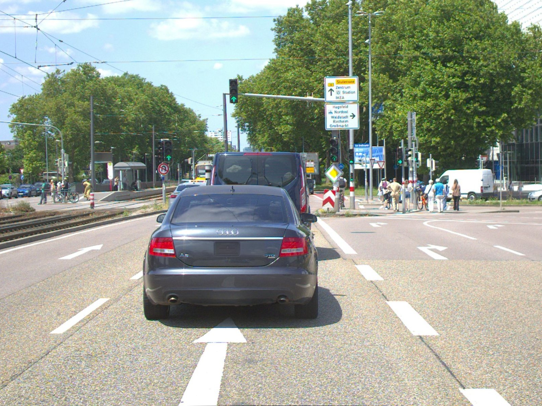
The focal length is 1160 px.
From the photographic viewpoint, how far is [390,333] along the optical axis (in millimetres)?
11389

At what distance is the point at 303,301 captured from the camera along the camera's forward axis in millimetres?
11570

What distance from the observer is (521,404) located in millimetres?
7843

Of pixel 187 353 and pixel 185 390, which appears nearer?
pixel 185 390

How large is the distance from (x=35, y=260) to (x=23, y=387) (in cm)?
1329

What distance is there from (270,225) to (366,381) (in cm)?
311

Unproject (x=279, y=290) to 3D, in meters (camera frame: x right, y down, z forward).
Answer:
(0.09, 0.86, 11.46)

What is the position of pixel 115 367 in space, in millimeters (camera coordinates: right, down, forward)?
(-1253, 1315, 9346)

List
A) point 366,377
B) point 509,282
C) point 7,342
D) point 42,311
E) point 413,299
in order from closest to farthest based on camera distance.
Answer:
point 366,377
point 7,342
point 42,311
point 413,299
point 509,282

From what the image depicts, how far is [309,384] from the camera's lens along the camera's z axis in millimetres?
8731

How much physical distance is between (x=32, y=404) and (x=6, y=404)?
175 millimetres

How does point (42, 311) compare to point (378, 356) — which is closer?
point (378, 356)

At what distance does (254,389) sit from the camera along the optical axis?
333 inches

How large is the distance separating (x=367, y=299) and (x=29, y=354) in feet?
18.4

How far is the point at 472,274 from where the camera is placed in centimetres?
1840

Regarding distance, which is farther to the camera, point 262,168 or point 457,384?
point 262,168

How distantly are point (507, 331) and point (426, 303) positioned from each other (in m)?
2.52

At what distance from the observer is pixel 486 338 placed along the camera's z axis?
36.3ft

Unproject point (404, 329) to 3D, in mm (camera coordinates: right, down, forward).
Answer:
(1347, 1269, 11683)

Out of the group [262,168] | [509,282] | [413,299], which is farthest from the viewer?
[262,168]

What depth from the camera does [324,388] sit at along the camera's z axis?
27.9 feet

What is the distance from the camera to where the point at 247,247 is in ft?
37.7

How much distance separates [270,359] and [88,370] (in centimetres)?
160
